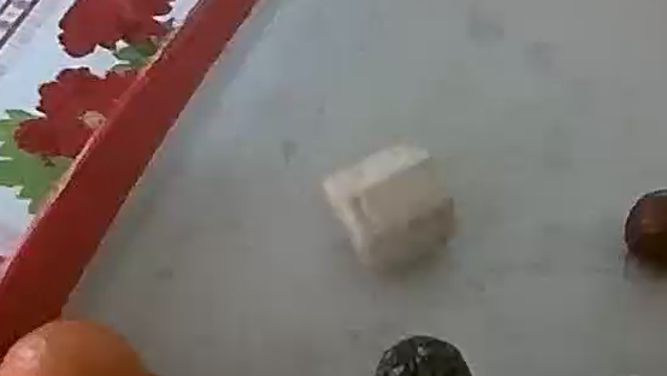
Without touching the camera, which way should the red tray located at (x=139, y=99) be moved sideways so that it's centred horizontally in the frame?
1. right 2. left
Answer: 1.
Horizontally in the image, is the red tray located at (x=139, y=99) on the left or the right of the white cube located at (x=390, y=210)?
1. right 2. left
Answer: 2.
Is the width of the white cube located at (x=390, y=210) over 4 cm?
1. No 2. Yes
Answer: 1.
